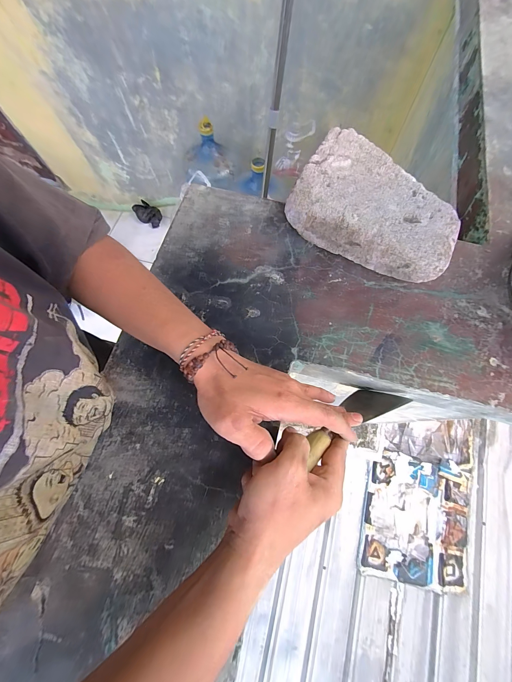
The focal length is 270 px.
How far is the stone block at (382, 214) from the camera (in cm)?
34.1
